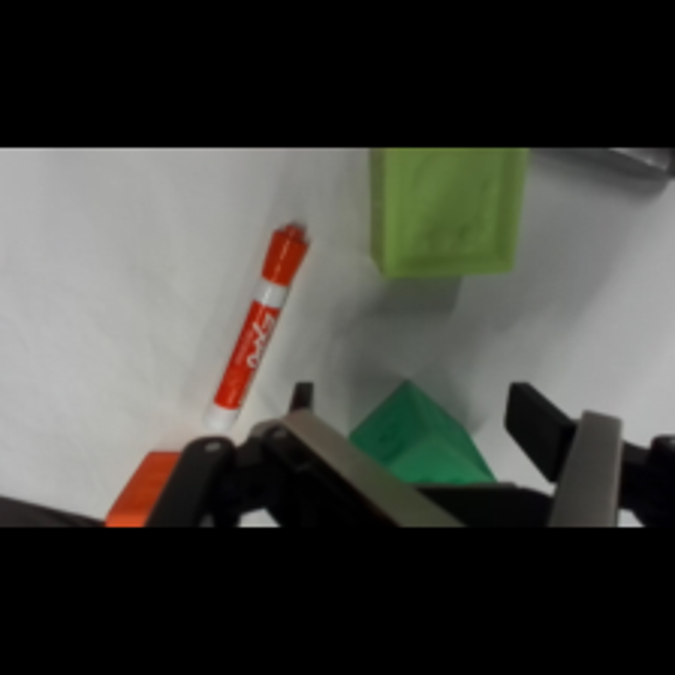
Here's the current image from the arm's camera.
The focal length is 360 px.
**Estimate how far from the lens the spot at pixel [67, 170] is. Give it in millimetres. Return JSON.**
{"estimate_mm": 175}

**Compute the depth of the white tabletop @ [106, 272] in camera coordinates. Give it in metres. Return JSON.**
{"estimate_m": 0.192}

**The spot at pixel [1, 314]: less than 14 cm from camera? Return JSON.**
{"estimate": false}

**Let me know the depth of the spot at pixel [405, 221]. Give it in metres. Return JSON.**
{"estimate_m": 0.142}

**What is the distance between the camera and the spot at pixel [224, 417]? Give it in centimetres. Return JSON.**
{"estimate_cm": 20.9}

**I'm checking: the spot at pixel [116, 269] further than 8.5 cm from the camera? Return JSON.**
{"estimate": true}

